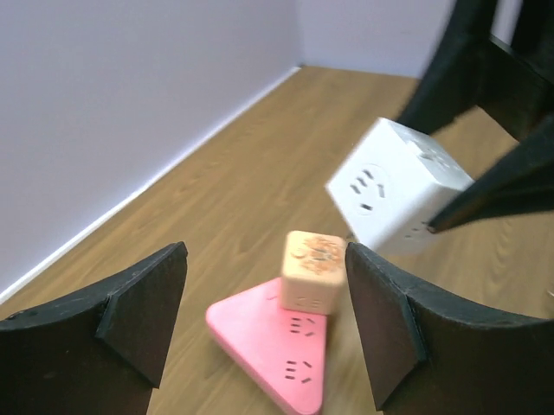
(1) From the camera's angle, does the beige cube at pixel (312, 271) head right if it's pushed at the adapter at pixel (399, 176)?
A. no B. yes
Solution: B. yes
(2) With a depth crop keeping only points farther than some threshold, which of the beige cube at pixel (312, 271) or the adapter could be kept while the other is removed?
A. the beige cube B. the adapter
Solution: A. the beige cube
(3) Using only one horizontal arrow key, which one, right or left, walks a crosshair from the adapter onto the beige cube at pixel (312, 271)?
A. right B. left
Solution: B. left
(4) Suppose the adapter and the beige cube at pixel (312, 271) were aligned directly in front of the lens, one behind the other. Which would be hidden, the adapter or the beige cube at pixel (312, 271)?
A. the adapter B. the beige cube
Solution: B. the beige cube
